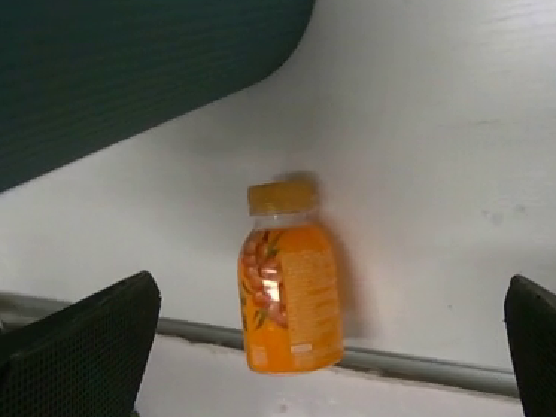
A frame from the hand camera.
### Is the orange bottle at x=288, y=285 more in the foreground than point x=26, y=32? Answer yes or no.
no

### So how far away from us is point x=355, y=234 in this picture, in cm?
38 cm.

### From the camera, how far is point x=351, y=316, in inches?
Estimated at 16 in.

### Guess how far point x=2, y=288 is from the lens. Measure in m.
That's 0.69 m.

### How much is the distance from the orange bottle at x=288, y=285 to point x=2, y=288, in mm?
Roughly 460 mm in a straight line.

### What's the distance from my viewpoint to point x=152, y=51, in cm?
About 25 cm.

